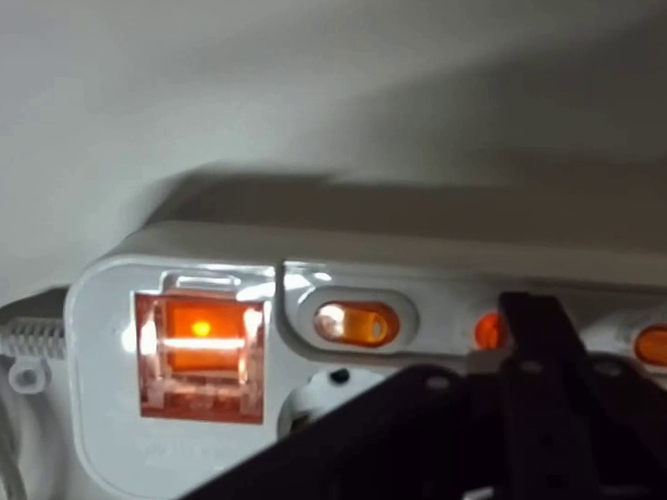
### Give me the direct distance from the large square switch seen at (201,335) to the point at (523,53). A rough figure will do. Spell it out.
Five inches.

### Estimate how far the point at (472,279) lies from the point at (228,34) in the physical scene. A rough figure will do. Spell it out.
Four inches.

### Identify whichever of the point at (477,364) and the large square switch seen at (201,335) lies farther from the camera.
The large square switch seen at (201,335).

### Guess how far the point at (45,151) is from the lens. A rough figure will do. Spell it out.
Eight inches.

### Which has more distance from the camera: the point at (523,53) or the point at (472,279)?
The point at (523,53).

